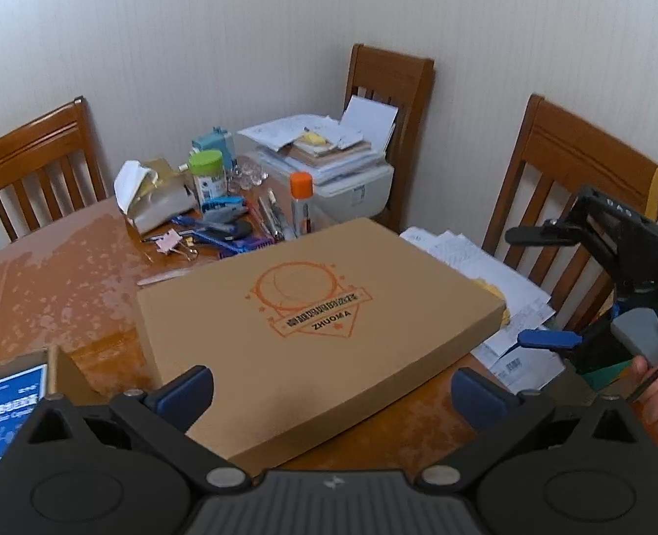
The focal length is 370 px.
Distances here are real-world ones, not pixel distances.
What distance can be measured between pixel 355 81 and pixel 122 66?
2.582ft

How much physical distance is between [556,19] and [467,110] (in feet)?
1.24

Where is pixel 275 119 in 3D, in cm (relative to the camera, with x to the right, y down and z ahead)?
(-19.0, -53.0, 122.7)

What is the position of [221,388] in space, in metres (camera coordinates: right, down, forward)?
(-0.076, 0.085, 0.240)

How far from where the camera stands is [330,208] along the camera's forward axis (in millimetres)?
961

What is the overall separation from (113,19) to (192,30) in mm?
258

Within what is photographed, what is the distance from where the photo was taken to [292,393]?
239mm

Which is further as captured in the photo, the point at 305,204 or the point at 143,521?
the point at 305,204

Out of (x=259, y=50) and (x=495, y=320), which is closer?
(x=495, y=320)

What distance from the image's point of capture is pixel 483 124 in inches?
33.72

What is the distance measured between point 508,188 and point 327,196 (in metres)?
0.46

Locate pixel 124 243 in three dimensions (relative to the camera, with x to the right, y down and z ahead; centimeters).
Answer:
(-28.1, -3.6, 44.9)

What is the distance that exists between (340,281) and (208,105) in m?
1.00

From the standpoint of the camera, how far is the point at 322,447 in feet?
0.81

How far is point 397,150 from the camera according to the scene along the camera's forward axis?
3.596ft

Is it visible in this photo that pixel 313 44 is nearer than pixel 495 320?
No

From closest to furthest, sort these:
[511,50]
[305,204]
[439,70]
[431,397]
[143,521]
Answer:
[143,521]
[431,397]
[305,204]
[511,50]
[439,70]

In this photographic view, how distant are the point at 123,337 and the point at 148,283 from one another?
3.17 inches

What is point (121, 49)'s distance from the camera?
2.688 feet

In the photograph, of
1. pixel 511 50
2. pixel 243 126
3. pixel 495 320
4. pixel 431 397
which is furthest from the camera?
pixel 243 126

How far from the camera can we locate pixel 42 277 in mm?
399

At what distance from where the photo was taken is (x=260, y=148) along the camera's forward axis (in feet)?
3.43

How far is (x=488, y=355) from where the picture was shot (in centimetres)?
58.0
